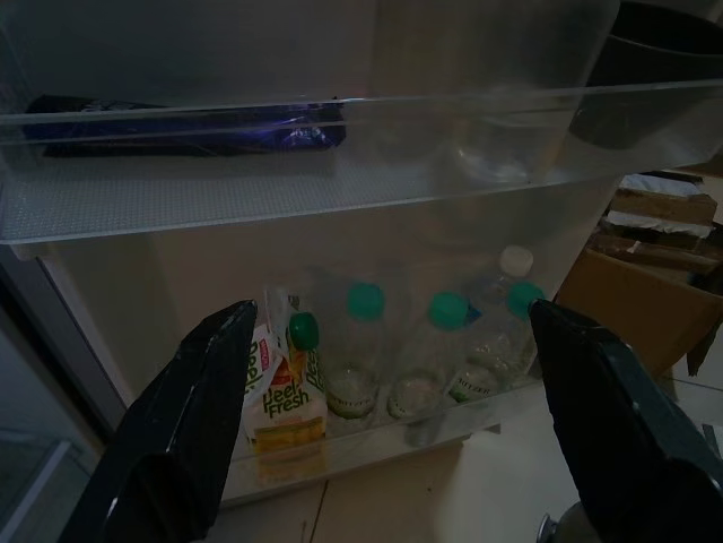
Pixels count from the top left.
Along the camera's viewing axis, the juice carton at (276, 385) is 0.348m out.
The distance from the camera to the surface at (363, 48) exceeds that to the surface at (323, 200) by 0.061m.
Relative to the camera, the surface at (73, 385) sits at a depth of 0.420m.
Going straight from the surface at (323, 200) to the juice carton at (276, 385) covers 0.172m.
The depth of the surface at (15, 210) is 0.204m.
